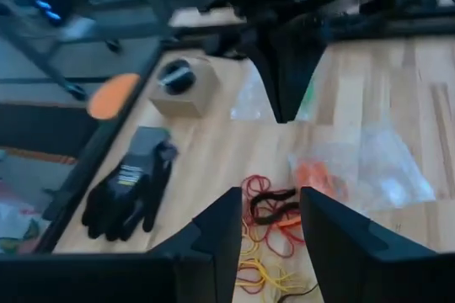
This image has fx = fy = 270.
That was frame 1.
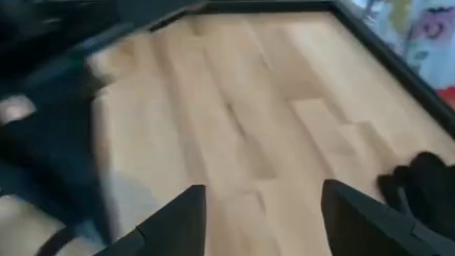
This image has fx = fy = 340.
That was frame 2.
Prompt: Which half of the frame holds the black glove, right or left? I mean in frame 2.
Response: right

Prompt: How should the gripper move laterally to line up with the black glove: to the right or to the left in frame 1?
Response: left

